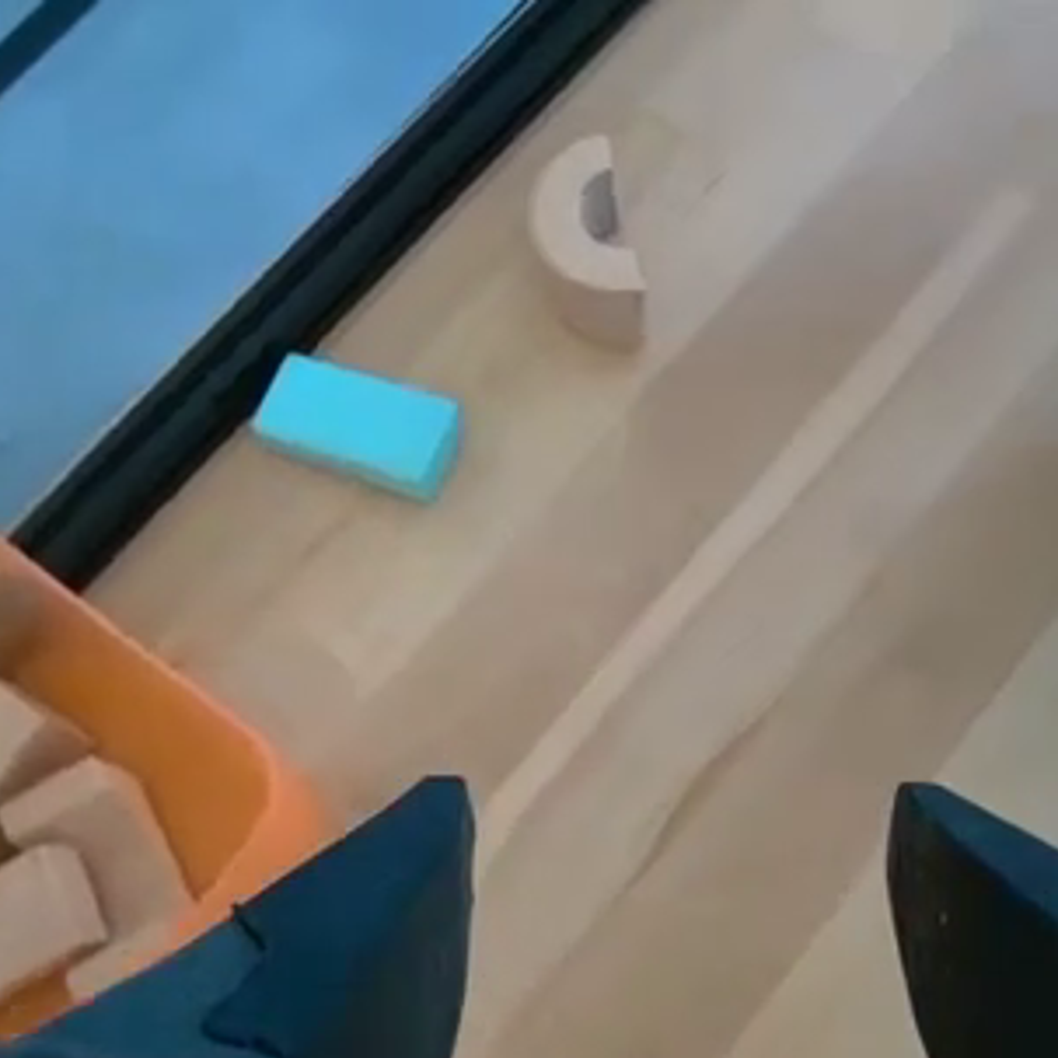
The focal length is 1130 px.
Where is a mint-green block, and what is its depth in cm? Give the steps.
Position in the image: (357, 424)
Edge pixels: (266, 393), (454, 456)
Size in pixels = sqrt((454 - 266)^2 + (456 - 393)^2) = 198 px
Actual size ≈ 6.4 cm
Distance from the camera = focal length * actual size / size in pixels = 1130 * 6.4 / 198 = 36.5 cm
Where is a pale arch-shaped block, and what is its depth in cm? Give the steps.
Position in the image: (588, 242)
Edge pixels: (559, 151), (610, 347)
Size in pixels = sqrt((610 - 559)^2 + (347 - 151)^2) = 203 px
Actual size ≈ 6.4 cm
Distance from the camera = focal length * actual size / size in pixels = 1130 * 6.4 / 203 = 35.6 cm
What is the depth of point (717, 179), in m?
0.387
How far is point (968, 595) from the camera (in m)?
0.334
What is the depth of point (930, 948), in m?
0.093
